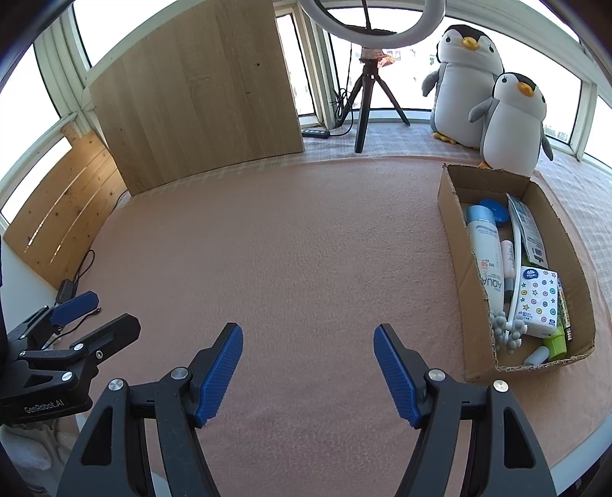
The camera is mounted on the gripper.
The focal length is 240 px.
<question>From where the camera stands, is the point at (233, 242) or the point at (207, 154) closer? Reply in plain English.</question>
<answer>Of the point at (233, 242) and the point at (207, 154), the lower depth value goes to the point at (233, 242).</answer>
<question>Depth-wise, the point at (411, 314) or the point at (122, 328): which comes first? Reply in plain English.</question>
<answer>Between the point at (411, 314) and the point at (122, 328), the one that comes first in depth is the point at (122, 328).</answer>
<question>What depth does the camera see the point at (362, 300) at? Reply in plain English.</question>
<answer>In this image, the depth of the point at (362, 300) is roughly 0.243 meters.</answer>
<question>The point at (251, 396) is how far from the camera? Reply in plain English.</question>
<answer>Seen from the camera, the point at (251, 396) lies at a depth of 0.206 meters.</answer>
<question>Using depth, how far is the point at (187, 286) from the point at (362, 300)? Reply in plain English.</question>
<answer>The Euclidean distance from the point at (187, 286) to the point at (362, 300) measures 0.235 meters.</answer>
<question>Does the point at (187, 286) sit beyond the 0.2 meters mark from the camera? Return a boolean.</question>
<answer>True</answer>
